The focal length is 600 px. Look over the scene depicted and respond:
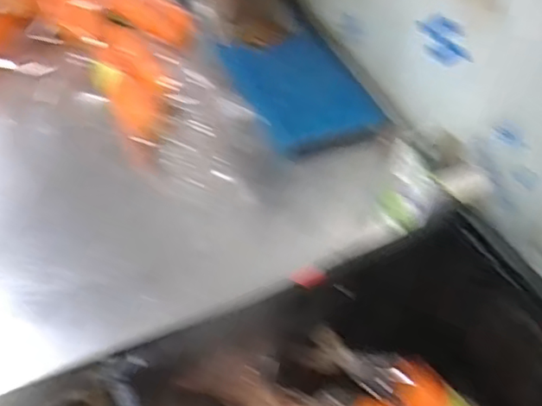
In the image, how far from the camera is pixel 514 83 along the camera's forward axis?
0.613 meters

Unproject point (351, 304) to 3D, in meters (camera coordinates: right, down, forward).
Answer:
(0.127, 0.161, 0.950)

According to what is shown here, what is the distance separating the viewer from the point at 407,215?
2.154ft

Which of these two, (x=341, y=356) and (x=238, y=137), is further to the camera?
(x=238, y=137)

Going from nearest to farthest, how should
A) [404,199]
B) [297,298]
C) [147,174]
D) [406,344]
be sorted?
[297,298], [404,199], [147,174], [406,344]

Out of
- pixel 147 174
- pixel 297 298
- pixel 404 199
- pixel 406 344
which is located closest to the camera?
pixel 297 298

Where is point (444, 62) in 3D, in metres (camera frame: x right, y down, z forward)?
(0.201, -0.163, 0.695)

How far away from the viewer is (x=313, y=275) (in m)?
0.562

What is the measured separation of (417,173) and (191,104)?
0.958 feet

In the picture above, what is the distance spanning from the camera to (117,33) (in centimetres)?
83.5

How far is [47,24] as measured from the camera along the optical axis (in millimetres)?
804

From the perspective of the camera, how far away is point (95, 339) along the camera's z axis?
0.586 metres

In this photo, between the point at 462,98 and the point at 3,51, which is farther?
the point at 3,51

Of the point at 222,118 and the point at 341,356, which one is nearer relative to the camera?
the point at 341,356

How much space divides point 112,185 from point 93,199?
0.092 ft

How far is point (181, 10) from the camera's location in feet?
2.945

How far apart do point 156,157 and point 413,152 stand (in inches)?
12.11

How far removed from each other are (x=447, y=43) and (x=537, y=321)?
1.046ft

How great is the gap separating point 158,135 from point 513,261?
433mm

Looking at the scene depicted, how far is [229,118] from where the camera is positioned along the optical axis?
0.736m

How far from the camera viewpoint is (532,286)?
23.23 inches

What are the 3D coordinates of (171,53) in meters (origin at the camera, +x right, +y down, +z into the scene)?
(-0.138, -0.208, 0.832)

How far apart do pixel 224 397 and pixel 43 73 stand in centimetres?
49.2
